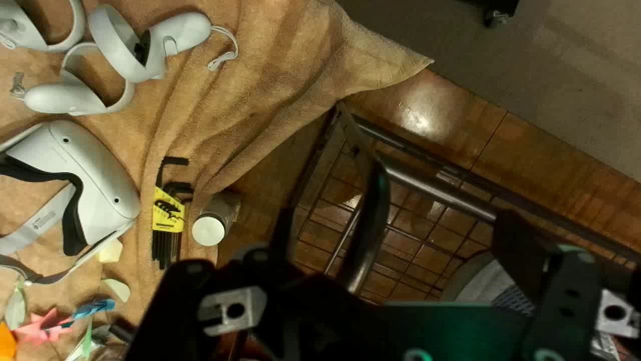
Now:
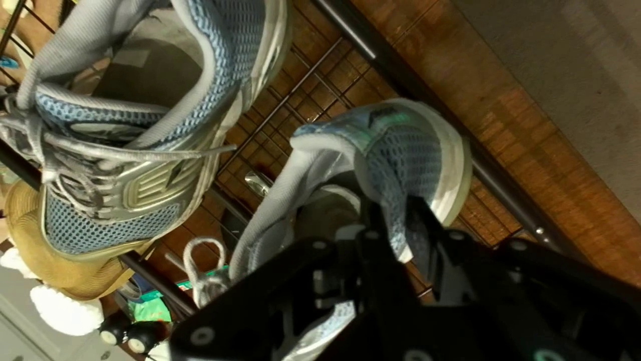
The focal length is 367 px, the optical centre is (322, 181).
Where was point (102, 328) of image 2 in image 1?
out of view
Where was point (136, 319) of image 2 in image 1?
out of view
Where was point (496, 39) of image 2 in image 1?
[478, 77]
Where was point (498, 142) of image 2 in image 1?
[590, 209]
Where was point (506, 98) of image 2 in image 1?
[586, 173]
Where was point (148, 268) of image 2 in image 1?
out of view
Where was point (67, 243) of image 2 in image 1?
out of view
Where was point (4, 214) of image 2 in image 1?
out of view
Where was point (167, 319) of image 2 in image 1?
out of view
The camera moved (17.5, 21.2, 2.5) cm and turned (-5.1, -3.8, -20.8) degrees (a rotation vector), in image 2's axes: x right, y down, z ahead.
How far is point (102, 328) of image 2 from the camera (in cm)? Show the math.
Match in image 1: out of view, so can't triangulate
Depth by eye: about 79.1 cm
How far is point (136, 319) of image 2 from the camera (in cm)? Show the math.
Match in image 1: out of view, so can't triangulate
Depth by eye: about 81.2 cm
